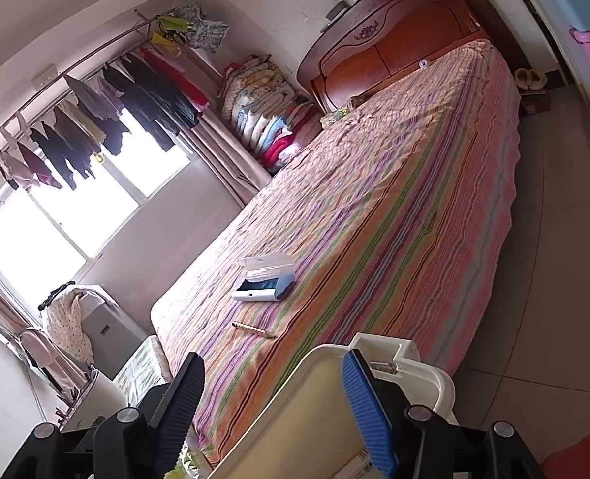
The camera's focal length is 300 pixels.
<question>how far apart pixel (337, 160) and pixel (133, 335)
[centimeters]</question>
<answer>192.1</answer>
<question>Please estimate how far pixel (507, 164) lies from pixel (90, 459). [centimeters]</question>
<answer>106.3</answer>
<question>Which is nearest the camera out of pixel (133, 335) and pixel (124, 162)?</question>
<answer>pixel (133, 335)</answer>
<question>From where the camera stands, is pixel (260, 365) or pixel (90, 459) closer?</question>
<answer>pixel (90, 459)</answer>
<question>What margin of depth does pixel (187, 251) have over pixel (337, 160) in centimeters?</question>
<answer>178.3</answer>
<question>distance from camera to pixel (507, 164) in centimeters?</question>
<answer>76.4</answer>
